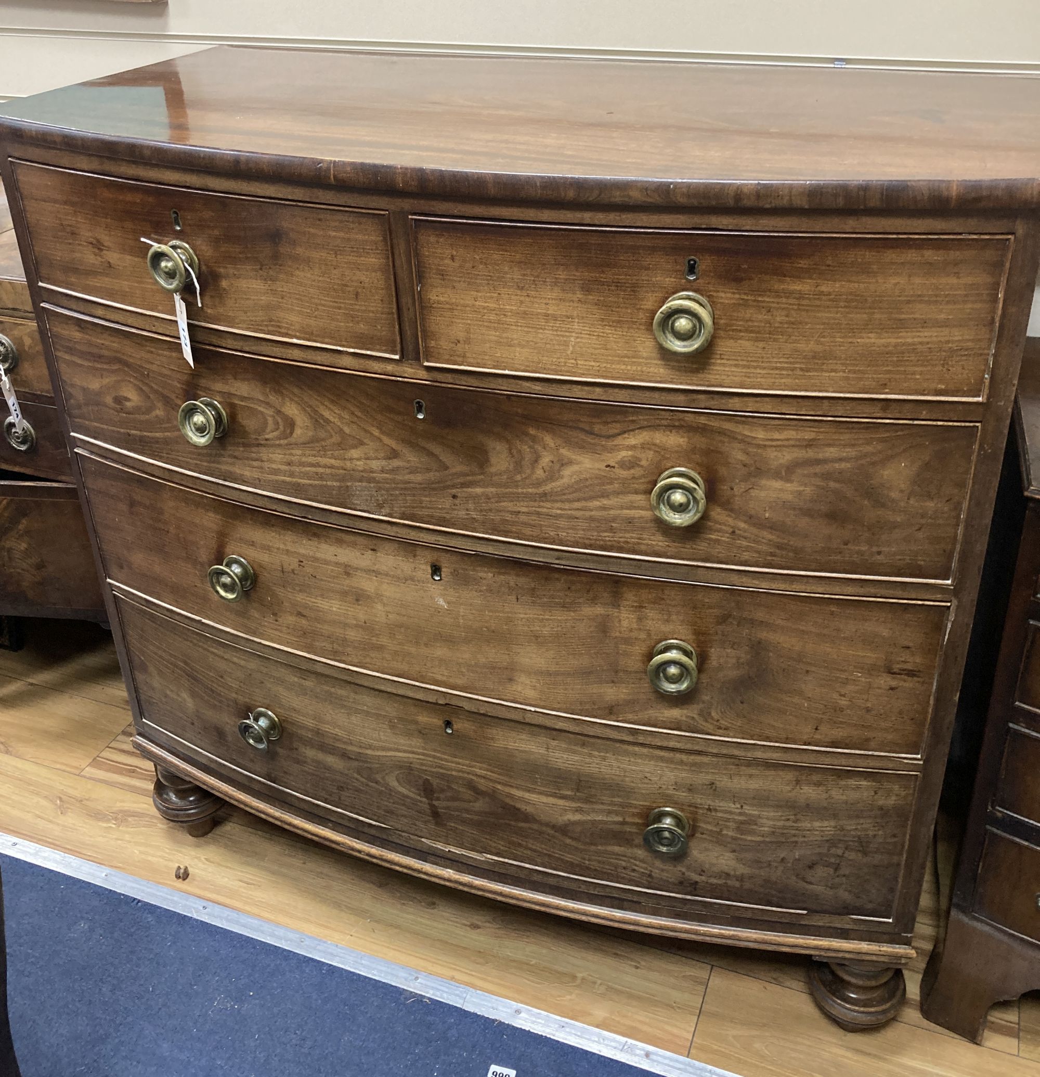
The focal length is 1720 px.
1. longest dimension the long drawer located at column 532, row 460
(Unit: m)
0.934
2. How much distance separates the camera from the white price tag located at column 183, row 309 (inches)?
72.5
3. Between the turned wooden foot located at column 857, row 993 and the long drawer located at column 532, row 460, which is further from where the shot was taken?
turned wooden foot
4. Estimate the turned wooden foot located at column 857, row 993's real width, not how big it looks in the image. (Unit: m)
0.115
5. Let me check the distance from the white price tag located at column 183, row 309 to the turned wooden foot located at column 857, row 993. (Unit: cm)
113.1
